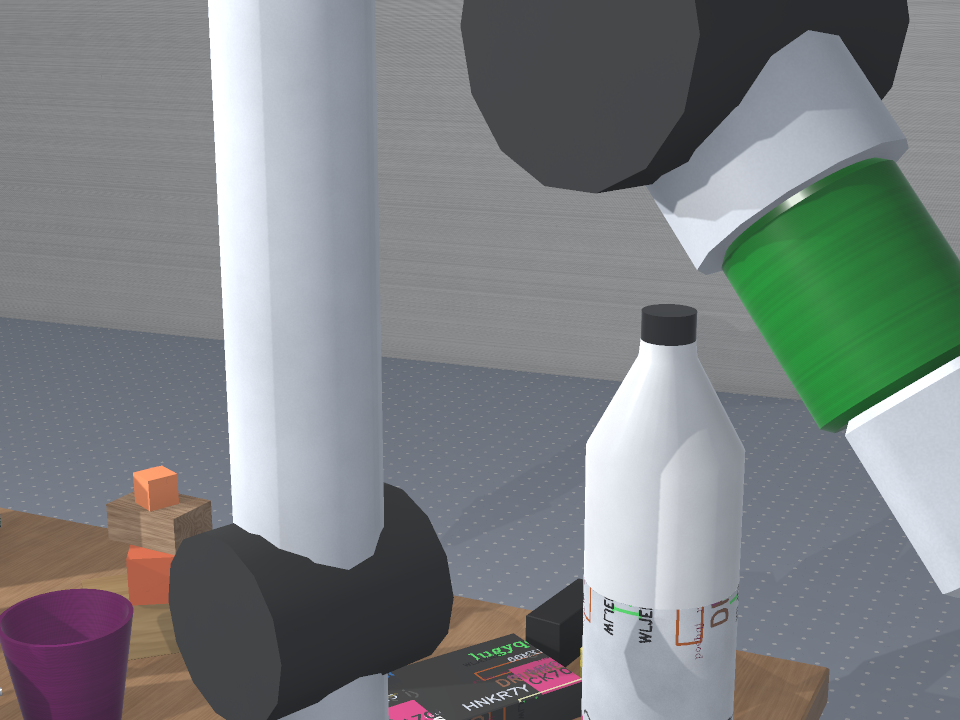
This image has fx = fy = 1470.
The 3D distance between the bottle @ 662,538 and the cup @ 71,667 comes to 16 inches.
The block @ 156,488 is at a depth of 42 inches.
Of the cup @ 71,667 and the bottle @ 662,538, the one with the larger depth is the cup.
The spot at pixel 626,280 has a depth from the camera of 160 inches.
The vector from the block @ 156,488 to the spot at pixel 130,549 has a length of 2 inches.
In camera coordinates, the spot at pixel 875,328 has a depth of 16 inches.
